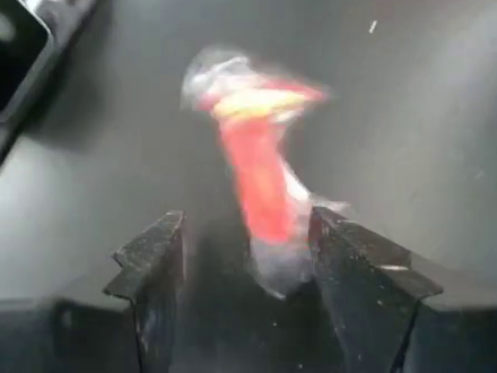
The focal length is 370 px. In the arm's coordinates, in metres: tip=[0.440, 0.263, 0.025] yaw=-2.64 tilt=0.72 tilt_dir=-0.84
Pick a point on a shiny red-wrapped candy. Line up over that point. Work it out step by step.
Shiny red-wrapped candy: at (261, 170)
Where the gripper would land: (252, 238)
Offset right in the picture ≈ 0.004 m
Offset up in the picture ≈ 0.024 m
Picture right, in the arm's axes = (cos(yaw), sin(yaw)) = (cos(-2.64), sin(-2.64)) = (-0.877, -0.481)
Picture up, in the arm's axes = (-sin(yaw), cos(yaw)) = (0.481, -0.877)
Move = offset right · picture right + offset up · picture up = 0.004 · (-0.877, -0.481) + 0.024 · (0.481, -0.877) = (0.008, -0.023) m
Goal = tip + move = (0.440, 0.263) + (0.008, -0.023) = (0.448, 0.240) m
Length of the move = √(0.008² + (-0.023)²) = 0.024 m
Lined up before the move (within 0.02 m)? 0.024 ≥ 0.02, so no
